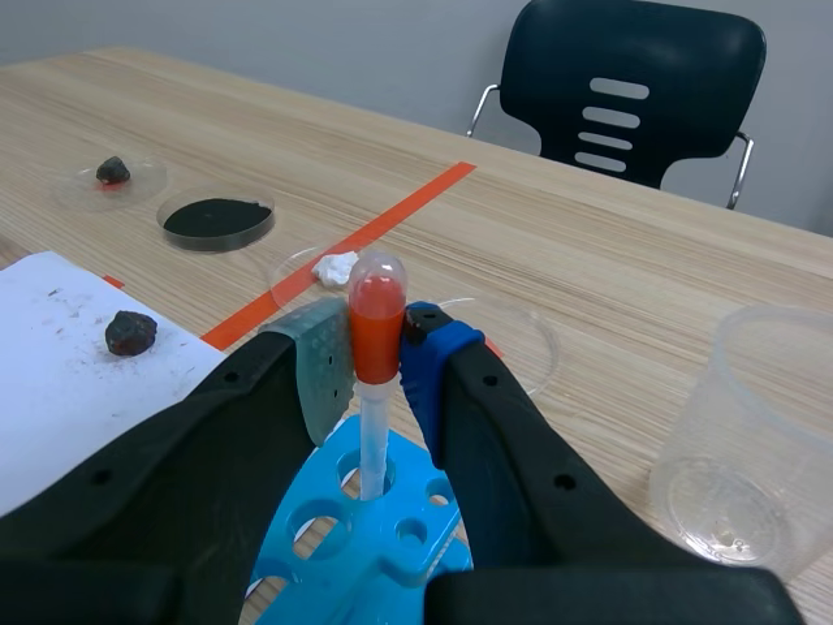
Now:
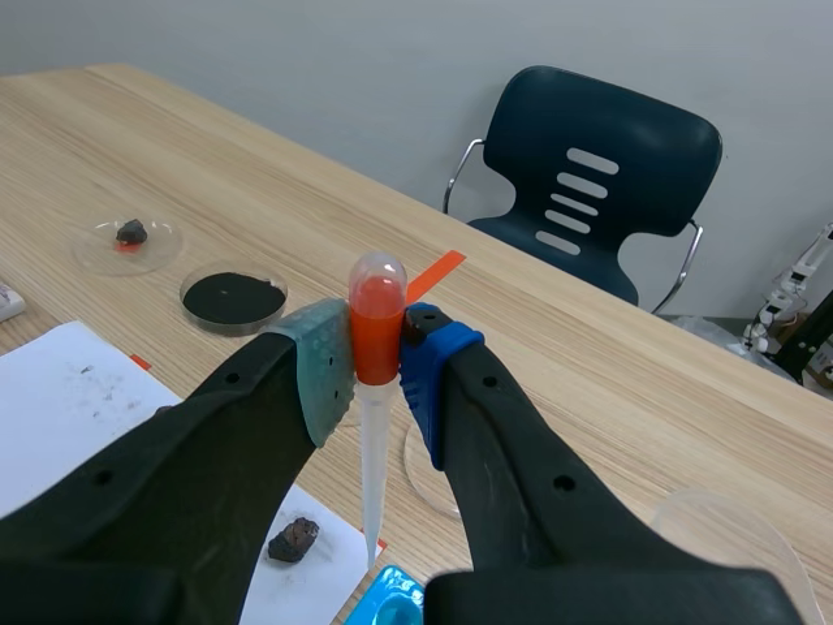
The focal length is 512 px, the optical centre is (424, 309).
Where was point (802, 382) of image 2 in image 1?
out of view
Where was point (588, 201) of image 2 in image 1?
[620, 133]
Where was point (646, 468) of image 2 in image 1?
[707, 346]
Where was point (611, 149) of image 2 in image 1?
[637, 72]
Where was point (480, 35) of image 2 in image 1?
out of view
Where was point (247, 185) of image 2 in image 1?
[239, 127]
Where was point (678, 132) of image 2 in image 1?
[712, 37]
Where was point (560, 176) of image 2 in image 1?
[585, 111]
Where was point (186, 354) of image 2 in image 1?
[163, 272]
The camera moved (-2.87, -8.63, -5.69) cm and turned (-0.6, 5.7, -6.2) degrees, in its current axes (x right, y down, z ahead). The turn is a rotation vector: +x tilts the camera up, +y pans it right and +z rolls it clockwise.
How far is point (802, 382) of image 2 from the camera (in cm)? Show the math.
In image 1: out of view, so can't triangulate
Depth: about 165.4 cm
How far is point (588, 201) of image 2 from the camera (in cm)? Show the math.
In image 1: (620, 133)
Lens distortion: small
With the camera's turn undone = (620, 133) rotated by (0.6, -5.7, 6.2) degrees = (582, 152)
Parallax in y = 152 - 201 = -49 px
Pixels from centre = 152 - 309 = -157 px
Depth = (focal length * move down - pixels from centre * move ahead) / parallax = (512 * (-8.63) - (-157) * (-5.69)) / (-49) = (-4418.56 - 893.33) / (-49) = -5311.89 / (-49) = 108.4 cm
